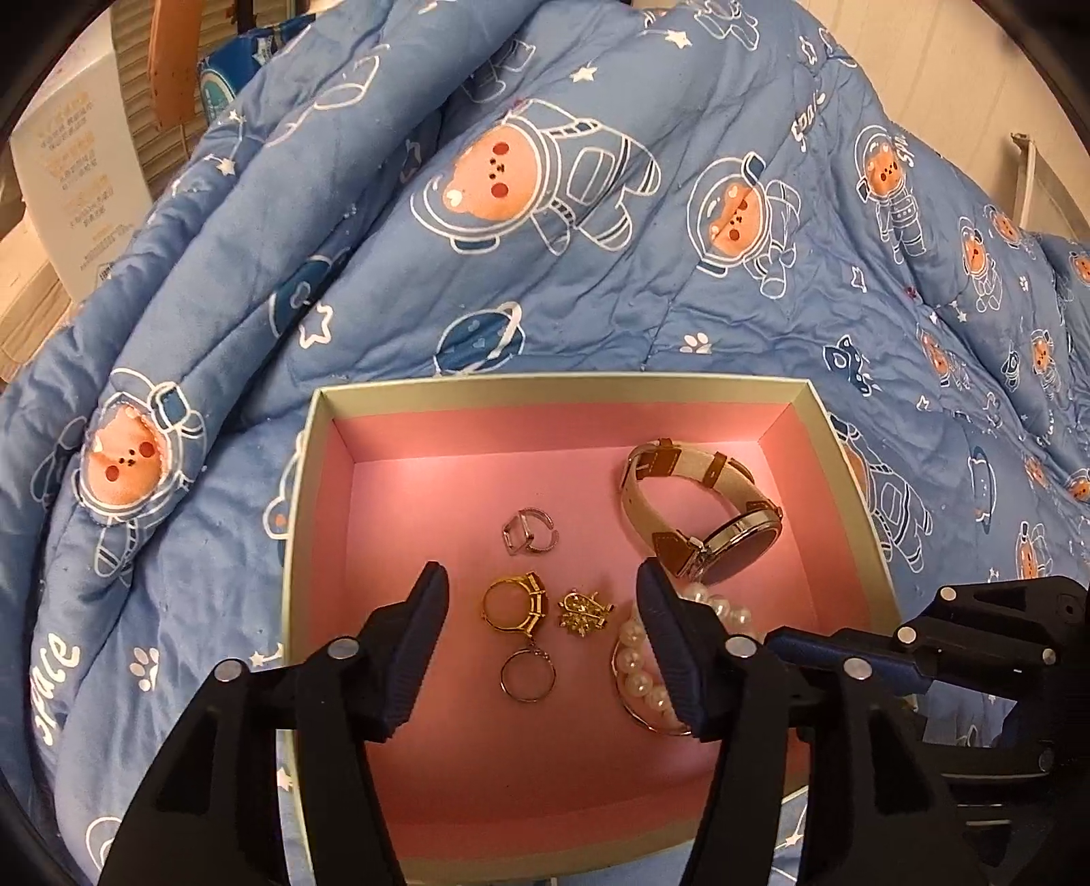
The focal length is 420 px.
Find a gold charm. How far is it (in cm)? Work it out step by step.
Pixel: (584, 617)
Opposite edges: (573, 634), (592, 594)
Size in the image = sqrt((592 - 573)^2 + (634 - 594)^2) = 44 px
Physical size ≈ 1.6 cm
Distance from the camera = focal length * physical size / size in the image = 420 * 1.6 / 44 = 15.3 cm
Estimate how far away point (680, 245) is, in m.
0.198
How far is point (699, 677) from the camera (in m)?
0.070
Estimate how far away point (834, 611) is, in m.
0.137
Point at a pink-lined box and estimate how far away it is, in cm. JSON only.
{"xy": [490, 786], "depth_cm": 10.9}
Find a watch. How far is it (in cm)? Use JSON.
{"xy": [740, 542], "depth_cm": 12.8}
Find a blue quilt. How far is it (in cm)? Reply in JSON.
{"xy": [437, 186], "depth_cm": 14.7}
